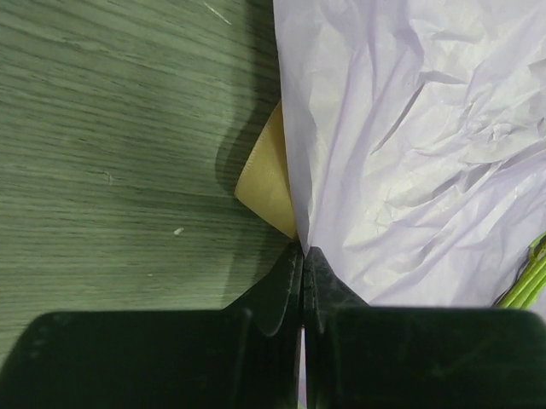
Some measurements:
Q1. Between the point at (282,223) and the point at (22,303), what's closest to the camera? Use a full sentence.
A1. When the point at (282,223) and the point at (22,303) are compared by distance to the camera, the closer is the point at (22,303).

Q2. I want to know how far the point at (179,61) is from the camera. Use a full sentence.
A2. The point at (179,61) has a depth from the camera of 4.4 inches.

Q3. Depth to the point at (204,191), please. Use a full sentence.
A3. The distance between the lens and the point at (204,191) is 5.2 inches.

